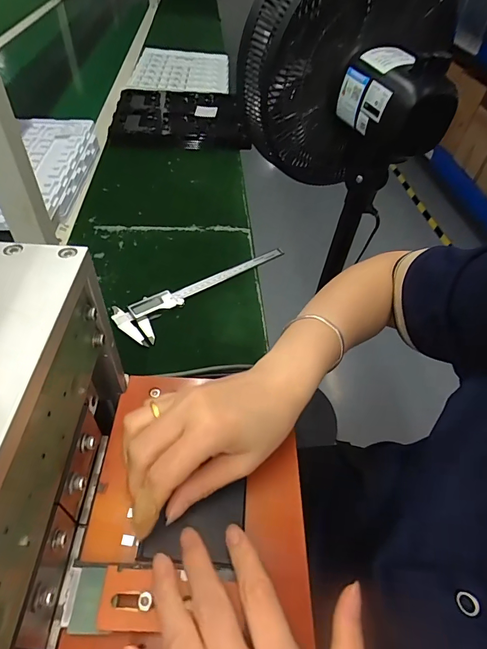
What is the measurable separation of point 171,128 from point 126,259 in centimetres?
45.6

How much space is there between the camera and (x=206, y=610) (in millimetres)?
193

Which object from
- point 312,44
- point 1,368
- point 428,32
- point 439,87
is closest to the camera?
point 1,368

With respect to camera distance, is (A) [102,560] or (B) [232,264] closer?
(A) [102,560]

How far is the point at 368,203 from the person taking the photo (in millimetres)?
652

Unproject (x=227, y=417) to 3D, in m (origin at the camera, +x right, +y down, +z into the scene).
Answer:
(-0.009, 0.057, 0.231)

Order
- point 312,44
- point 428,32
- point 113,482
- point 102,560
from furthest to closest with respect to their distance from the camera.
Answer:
point 428,32, point 312,44, point 113,482, point 102,560

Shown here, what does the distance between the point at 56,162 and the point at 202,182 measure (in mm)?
268

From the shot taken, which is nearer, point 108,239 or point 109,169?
point 108,239

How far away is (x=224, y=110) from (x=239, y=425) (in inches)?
36.66

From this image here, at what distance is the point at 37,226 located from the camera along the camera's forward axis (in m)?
0.500

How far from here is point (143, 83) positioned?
1.093m

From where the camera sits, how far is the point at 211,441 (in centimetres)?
22.4

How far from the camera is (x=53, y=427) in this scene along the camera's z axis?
19.4 centimetres

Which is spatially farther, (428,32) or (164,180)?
(164,180)

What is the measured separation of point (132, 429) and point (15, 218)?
39.6cm

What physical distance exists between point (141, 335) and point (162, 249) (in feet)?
0.619

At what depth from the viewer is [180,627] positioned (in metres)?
0.187

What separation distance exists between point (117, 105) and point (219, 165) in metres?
0.335

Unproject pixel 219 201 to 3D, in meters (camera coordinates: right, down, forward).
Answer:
(-0.049, -0.252, 0.779)

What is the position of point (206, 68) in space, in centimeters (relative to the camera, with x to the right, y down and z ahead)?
(-12.0, -83.4, 124.1)

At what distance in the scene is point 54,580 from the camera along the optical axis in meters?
0.219

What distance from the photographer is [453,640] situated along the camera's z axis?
21.2 centimetres
